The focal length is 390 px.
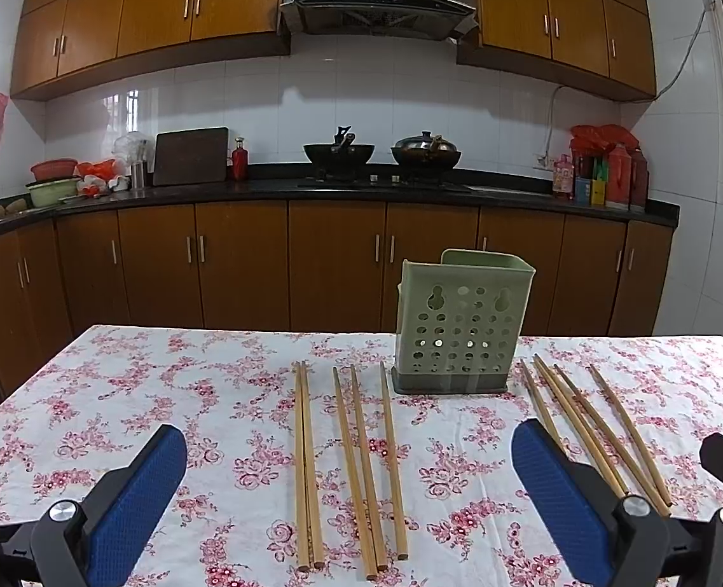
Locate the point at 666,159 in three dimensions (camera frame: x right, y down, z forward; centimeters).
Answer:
(163.8, -74.0, 154.3)

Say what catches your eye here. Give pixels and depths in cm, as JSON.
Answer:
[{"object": "green perforated holder", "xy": [456, 327], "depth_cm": 37.7}, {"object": "flowered tablecloth", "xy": [199, 409], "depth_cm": 34.9}]

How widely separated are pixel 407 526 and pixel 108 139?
94.58 inches

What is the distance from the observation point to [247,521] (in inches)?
9.00

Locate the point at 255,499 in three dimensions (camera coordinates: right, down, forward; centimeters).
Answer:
(-7.6, 14.9, 24.9)

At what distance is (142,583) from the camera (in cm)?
16.2

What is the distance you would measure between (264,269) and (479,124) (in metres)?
1.355

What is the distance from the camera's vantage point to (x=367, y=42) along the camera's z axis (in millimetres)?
1746

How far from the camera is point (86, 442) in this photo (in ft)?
0.889

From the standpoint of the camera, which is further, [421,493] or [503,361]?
[503,361]

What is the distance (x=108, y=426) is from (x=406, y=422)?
28.7cm

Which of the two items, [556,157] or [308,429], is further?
[556,157]

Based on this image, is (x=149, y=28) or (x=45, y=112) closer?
(x=149, y=28)

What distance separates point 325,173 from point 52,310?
55.38 inches

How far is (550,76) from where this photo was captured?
1720 millimetres

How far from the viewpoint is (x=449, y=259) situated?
41.3 cm

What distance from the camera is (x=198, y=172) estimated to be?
6.020ft

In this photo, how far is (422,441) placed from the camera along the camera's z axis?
32.5cm
